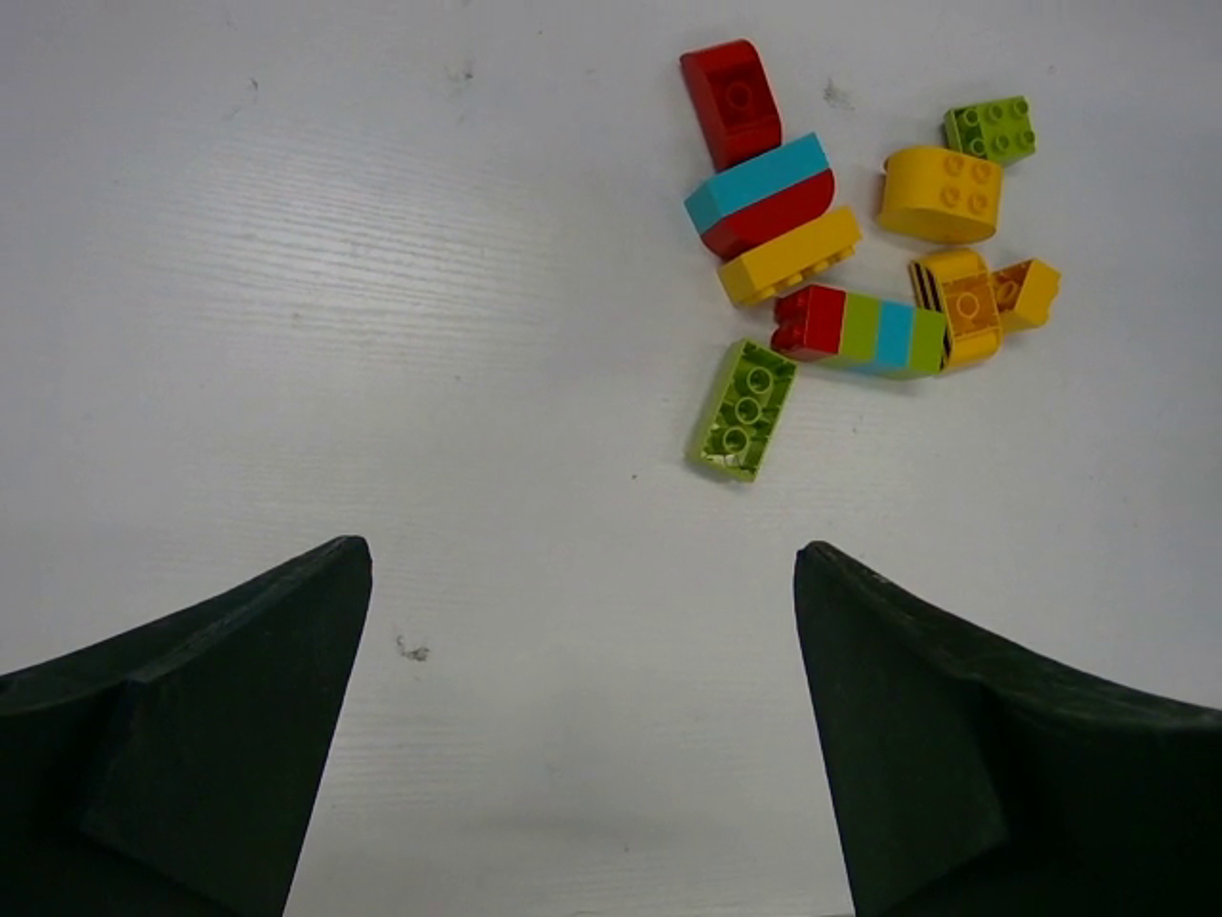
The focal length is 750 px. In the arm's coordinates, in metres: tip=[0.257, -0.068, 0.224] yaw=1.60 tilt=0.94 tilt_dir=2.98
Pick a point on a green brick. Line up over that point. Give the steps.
Green brick: at (736, 428)
Where the gripper would land: (483, 522)
Error right in the image ≈ 0.116 m
Error up in the image ≈ 0.045 m
Image right, in the arm's axes = (cos(yaw), sin(yaw)) = (cos(1.60), sin(1.60)) = (-0.029, 1.000)
Image up, in the arm's axes = (-sin(yaw), cos(yaw)) = (-1.000, -0.029)
Move = error right × image right + error up × image up = 0.116 × (-0.029, 1.000) + 0.045 × (-1.000, -0.029) = (-0.048, 0.115) m
New position = tip + move = (0.257, -0.068) + (-0.048, 0.115) = (0.209, 0.047) m
Distance to move = √((-0.048)² + 0.115²) = 0.125 m
Lined up already (within 0.02 m)? 0.125 ≥ 0.02, so no
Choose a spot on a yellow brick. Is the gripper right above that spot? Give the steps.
Yellow brick: at (808, 249)
Where the gripper would land: (483, 522)
Error right in the image ≈ 0.148 m
Error up in the image ≈ 0.130 m
Image right, in the arm's axes = (cos(yaw), sin(yaw)) = (cos(1.60), sin(1.60)) = (-0.029, 1.000)
Image up, in the arm's axes = (-sin(yaw), cos(yaw)) = (-1.000, -0.029)
Move = error right × image right + error up × image up = 0.148 × (-0.029, 1.000) + 0.130 × (-1.000, -0.029) = (-0.134, 0.144) m
New position = tip + move = (0.257, -0.068) + (-0.134, 0.144) = (0.123, 0.076) m
Distance to move = √((-0.134)² + 0.144²) = 0.197 m
Lined up (within 0.02 m)? 0.197 ≥ 0.02, so no
